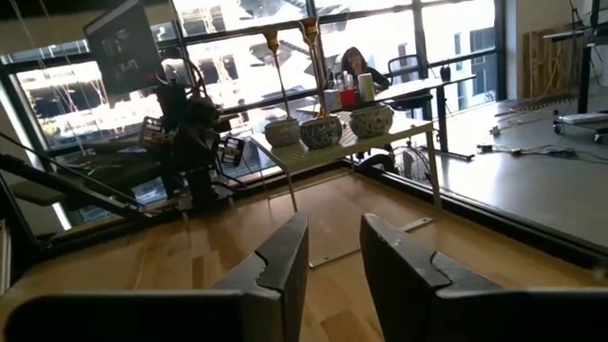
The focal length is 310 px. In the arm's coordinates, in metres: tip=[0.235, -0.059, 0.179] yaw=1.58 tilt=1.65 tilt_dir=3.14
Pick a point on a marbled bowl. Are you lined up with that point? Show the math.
Marbled bowl: at (370, 123)
Spot straight below the gripper: below the picture
Offset right in the picture ≈ 0.070 m
Offset up in the picture ≈ 0.329 m
Picture right, in the arm's axes = (cos(yaw), sin(yaw)) = (cos(1.58), sin(1.58)) = (-0.009, 1.000)
Picture up, in the arm's axes = (-sin(yaw), cos(yaw)) = (-1.000, -0.009)
Move = offset right × picture right + offset up × picture up = 0.070 × (-0.009, 1.000) + 0.329 × (-1.000, -0.009) = (-0.330, 0.067) m
Target = tip + move = (0.235, -0.059) + (-0.330, 0.067) = (-0.095, 0.008) m
Distance to move = √((-0.330)² + 0.067²) = 0.337 m
Lined up (within 0.02 m)? 0.337 ≥ 0.02, so no
